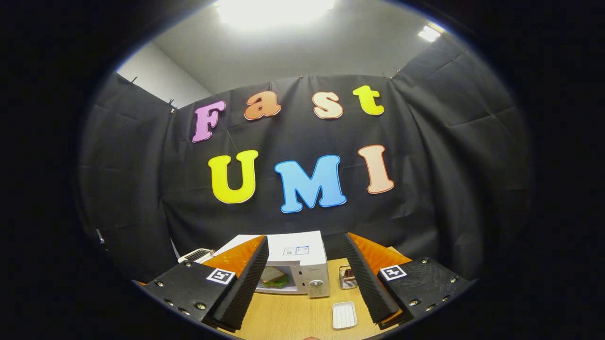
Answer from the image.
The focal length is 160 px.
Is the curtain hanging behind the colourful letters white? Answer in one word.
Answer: No
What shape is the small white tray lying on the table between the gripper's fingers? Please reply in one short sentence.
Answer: The small white tray is rectangular with rounded corners.
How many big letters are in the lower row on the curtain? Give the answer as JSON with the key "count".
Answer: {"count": 3}
The microwave at x=302, y=252 to the spot at x=274, y=277, how far? Tell me briefly.
Answer: My estimate is 22cm.
How far apart are pixel x=262, y=69 and pixel x=286, y=177 in real space, point to point? Tell me briefly.
Answer: It comes to 181cm.
